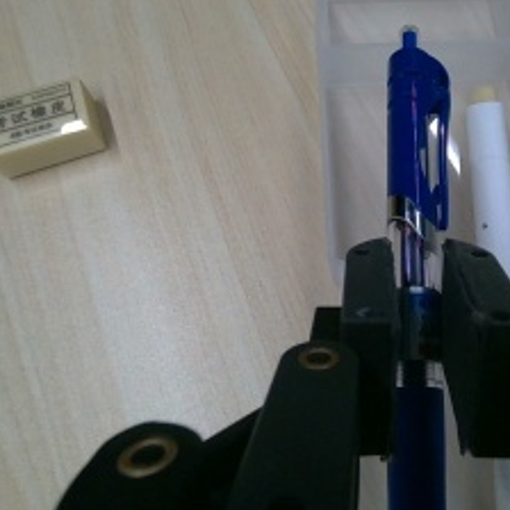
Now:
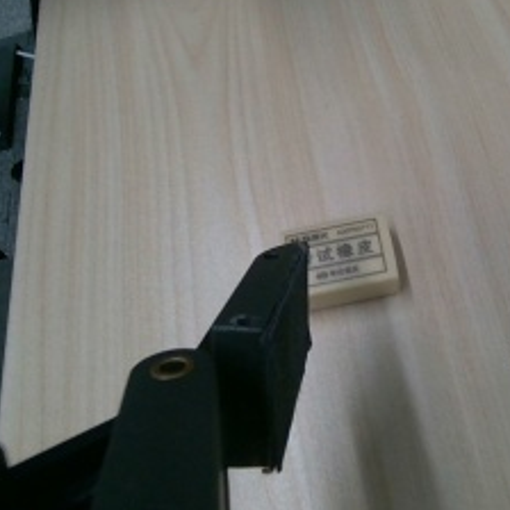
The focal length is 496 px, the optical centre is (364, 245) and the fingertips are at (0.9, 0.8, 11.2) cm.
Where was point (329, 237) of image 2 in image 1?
[23, 103]
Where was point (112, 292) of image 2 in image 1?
out of view
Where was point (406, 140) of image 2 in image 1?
[115, 23]
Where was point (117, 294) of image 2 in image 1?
out of view
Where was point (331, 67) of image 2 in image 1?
out of view
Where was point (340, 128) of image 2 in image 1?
[50, 18]
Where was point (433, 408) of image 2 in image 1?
[136, 236]
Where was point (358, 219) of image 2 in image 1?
[52, 85]
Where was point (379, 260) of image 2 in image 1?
[71, 116]
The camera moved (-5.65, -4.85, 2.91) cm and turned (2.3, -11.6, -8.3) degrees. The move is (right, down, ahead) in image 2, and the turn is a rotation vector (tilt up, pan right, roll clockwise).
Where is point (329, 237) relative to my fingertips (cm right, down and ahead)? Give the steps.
Same point in image 1: (23, 103)
Lens distortion: small
Corrected for the turn = (23, 103) rotated by (-2.3, 11.6, 8.3) degrees = (176, 102)
Shift in x = 176 - 329 = -153 px
Pixels from centre = 176 - 364 = -188 px
Depth = (focal length · move right - pixels from centre · move ahead) / shift = (496 · (-5.65) - (-188) · 2.91) / (-153) = (-2802.4 - (-547.08)) / (-153) = -2255.32 / (-153) = 14.7 cm
Right of the camera = (x - centre x) · depth / focal length = (329 - 364) · 14.7 / 496 = -1.0 cm
Down from the camera = (y - centre y) · depth / focal length = (237 - 245) · 14.7 / 496 = -0.2 cm
Offset = (right, down, depth) - fingertips = (-1.0, -0.2, 14.7) - (0.9, 0.8, 11.2) = (-1.9, -1.0, 3.5) cm
Between the fingers? no
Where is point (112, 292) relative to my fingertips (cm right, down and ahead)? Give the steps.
Same point in image 1: out of view, so can't triangulate
Depth ≈ 15.7 cm
Right of the camera = (x - centre x) · depth / focal length = (112 - 364) · 15.7 / 496 = -8.0 cm
Down from the camera = (y - centre y) · depth / focal length = (292 - 245) · 15.7 / 496 = 1.5 cm
Offset = (right, down, depth) - fingertips = (-8.0, 1.5, 15.7) - (0.9, 0.8, 11.2) = (-8.9, 0.7, 4.5) cm
Between the fingers? no
